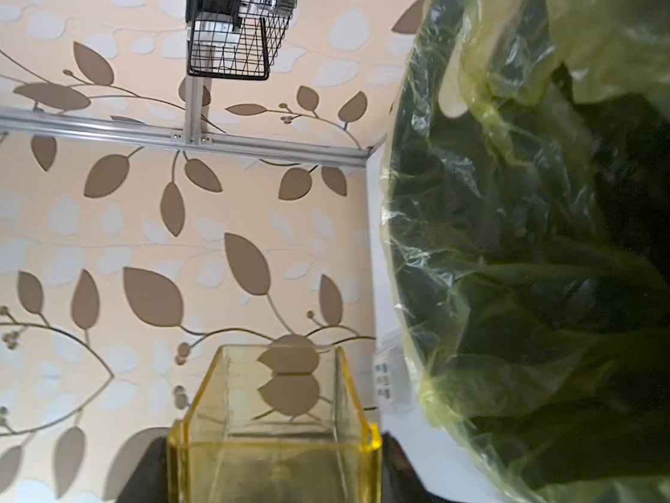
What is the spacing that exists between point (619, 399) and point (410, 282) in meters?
0.098

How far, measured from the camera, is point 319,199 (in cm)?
94.8

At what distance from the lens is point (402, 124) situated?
0.241 metres

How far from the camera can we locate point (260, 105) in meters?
0.751

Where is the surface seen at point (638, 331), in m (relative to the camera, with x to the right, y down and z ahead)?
(0.140, 0.035, 0.216)

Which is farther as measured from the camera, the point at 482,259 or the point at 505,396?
the point at 482,259

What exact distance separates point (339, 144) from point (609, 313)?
0.730 meters

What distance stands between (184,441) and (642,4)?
0.163 meters

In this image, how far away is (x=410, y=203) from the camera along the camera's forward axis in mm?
238

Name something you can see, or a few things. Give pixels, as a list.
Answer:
- clear yellow pencil sharpener tray (274,482)

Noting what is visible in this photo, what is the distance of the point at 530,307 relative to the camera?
0.696 feet

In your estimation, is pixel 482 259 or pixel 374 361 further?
pixel 374 361

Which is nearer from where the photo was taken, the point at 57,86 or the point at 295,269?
the point at 57,86

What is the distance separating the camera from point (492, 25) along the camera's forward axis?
0.641 feet

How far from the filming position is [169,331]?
0.804 m

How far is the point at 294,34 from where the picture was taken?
58.8 centimetres

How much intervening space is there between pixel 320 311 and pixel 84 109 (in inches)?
25.00

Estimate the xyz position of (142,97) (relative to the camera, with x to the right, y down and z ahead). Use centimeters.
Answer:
(-37.0, -27.7, 72.1)
